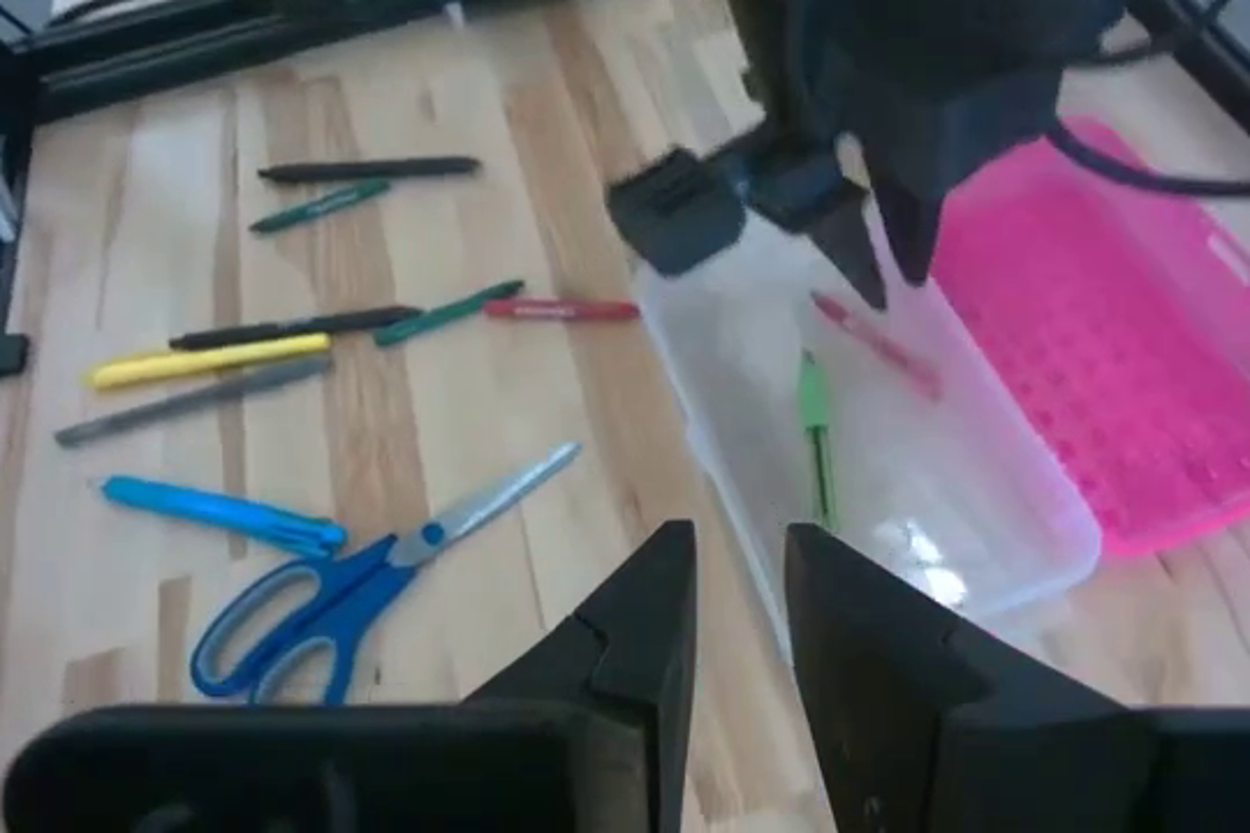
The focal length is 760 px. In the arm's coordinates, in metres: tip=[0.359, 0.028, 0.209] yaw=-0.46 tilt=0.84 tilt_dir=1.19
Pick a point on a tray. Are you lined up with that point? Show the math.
Tray: pixel (853, 463)
Going straight down, the gripper lands at: (743, 721)
Gap right in the image ≈ 0.055 m
Gap up in the image ≈ 0.111 m
Image right, in the arm's axes = (cos(yaw), sin(yaw)) = (cos(-0.46), sin(-0.46)) = (0.896, -0.444)
Image up, in the arm's axes = (-sin(yaw), cos(yaw)) = (0.444, 0.896)
Move = gap right · image right + gap up · image up = 0.055 · (0.896, -0.444) + 0.111 · (0.444, 0.896) = (0.099, 0.075) m
Target = tip + move = (0.359, 0.028) + (0.099, 0.075) = (0.458, 0.103) m
Distance to move = √(0.099² + 0.075²) = 0.124 m
Lined up (within 0.02 m)? 0.124 ≥ 0.02, so no
